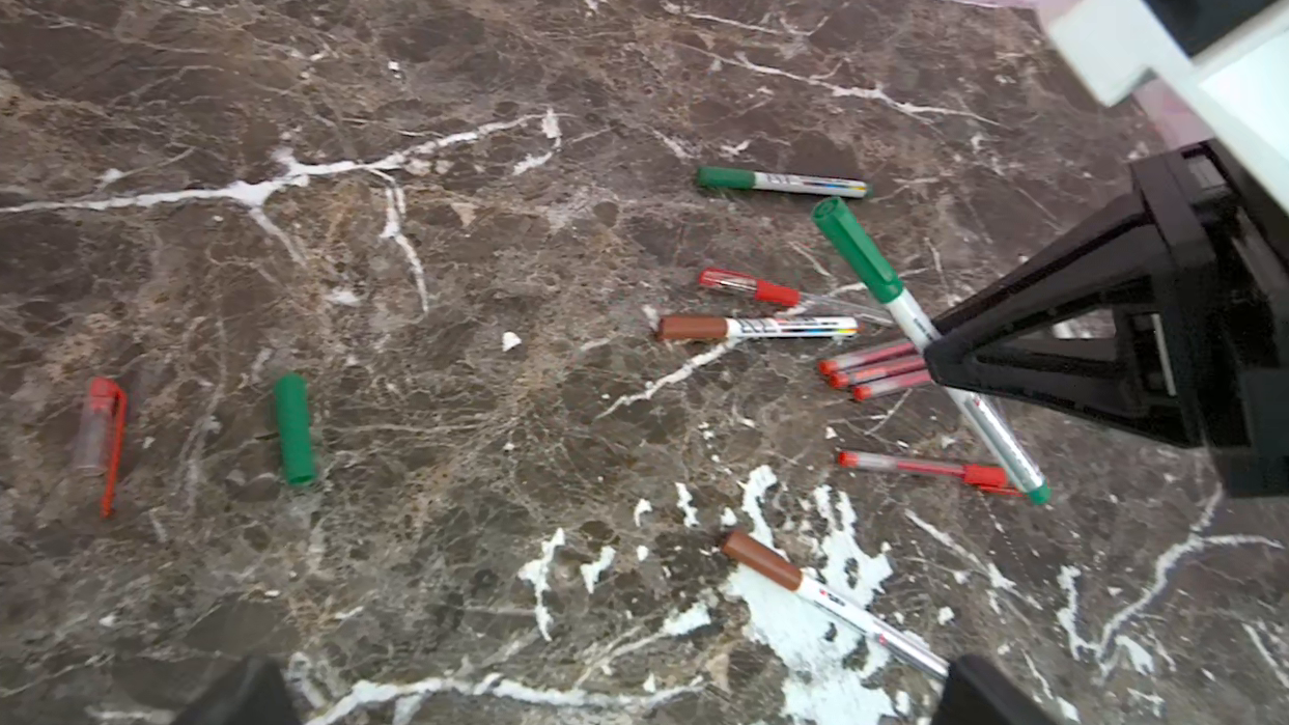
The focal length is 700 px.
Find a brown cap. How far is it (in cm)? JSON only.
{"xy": [739, 546], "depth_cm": 33.6}
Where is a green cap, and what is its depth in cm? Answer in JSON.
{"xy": [290, 390], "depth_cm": 29.5}
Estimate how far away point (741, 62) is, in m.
0.527
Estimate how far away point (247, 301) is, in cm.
31.8
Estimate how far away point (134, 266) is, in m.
0.308
